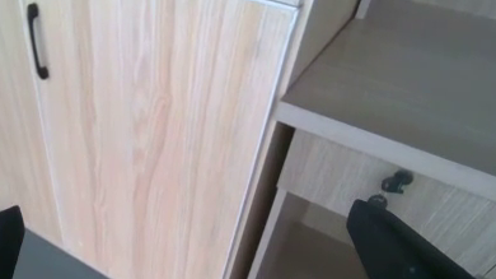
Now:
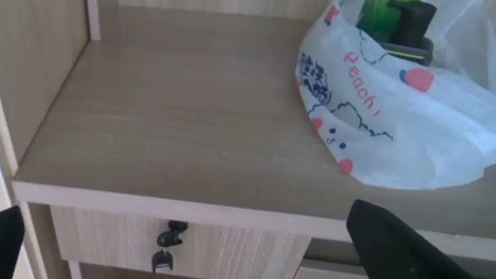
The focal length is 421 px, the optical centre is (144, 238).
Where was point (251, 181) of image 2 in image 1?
[493, 155]
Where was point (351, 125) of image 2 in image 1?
out of view
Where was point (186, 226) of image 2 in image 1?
[411, 180]
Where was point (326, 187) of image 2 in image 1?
out of view
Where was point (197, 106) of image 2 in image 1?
[449, 88]
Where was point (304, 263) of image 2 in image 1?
out of view
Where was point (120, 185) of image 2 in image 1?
[369, 126]
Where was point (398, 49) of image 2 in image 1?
out of view
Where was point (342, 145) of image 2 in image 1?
out of view
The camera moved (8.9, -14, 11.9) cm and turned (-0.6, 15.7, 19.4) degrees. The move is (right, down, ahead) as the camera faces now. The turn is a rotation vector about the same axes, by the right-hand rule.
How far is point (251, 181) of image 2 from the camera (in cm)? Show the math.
In image 1: (493, 155)
Lens distortion: small
With the camera's turn undone = (493, 155) rotated by (0.6, -15.7, -19.4) degrees = (295, 86)
Parallax in y = 86 - 181 = -95 px
Pixels from centre = 86 - 238 = -152 px
Depth = (focal length * move down - pixels from centre * move ahead) / parallax = (421 * (-14) - (-152) * 11.9) / (-95) = (-5894 - (-1808.8)) / (-95) = -4085.2 / (-95) = 43.0 cm
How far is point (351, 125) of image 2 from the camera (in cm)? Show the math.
In image 1: out of view, so can't triangulate
Depth ~ 42.9 cm
